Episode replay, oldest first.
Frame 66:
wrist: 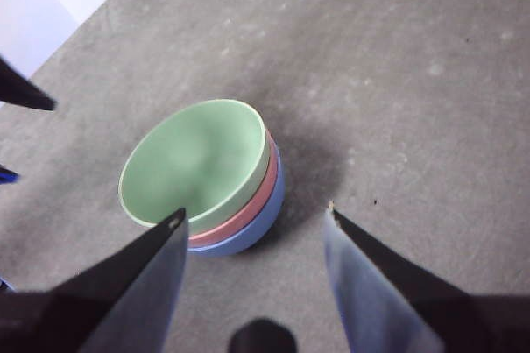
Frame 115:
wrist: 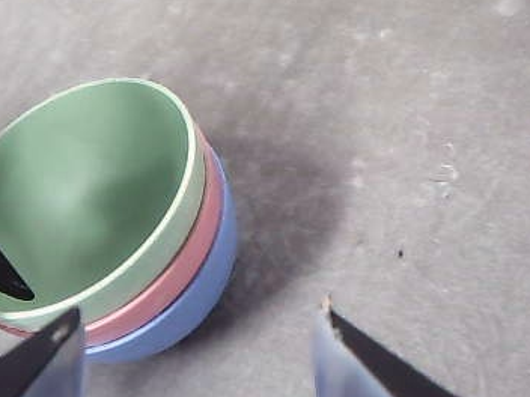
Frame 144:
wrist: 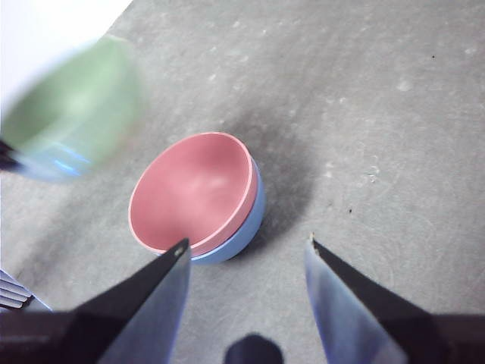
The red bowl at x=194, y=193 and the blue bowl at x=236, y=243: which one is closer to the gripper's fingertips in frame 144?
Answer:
The blue bowl.
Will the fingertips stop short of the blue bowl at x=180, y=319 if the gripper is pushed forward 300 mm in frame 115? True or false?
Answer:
False.
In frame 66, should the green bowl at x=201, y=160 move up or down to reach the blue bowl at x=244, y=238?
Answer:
Down.
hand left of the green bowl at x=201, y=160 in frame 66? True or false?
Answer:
False.
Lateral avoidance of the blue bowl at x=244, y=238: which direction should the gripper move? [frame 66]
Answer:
Right.
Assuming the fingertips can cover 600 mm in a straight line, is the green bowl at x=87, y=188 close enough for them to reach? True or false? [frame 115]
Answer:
True.
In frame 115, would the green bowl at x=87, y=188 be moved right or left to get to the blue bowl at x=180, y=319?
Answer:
Right.
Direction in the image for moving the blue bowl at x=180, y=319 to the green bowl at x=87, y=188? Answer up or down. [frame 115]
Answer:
Up.
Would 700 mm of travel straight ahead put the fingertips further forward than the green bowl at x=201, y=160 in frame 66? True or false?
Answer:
True.
